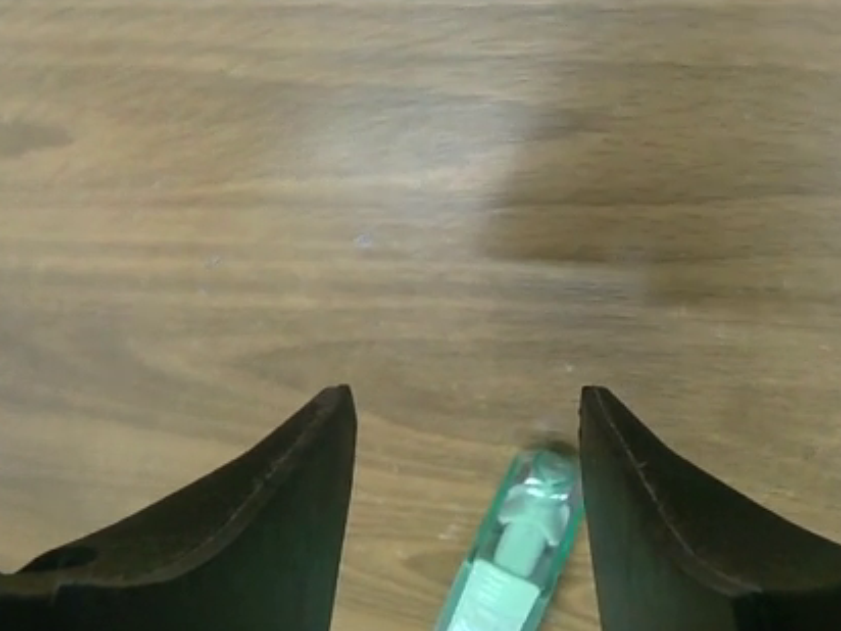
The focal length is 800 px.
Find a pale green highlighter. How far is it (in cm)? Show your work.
Pixel: (503, 587)
Edges: (473, 543), (555, 579)
Span in the image = √((555 − 473)² + (579 − 543)²) = 90 px
Physical span ≈ 2.3 cm
Depth = focal length × physical span / span in the image = 800 × 2.3 / 90 = 20.4 cm
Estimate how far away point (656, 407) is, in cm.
18.2
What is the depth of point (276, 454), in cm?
11.0
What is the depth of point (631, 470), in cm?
10.0
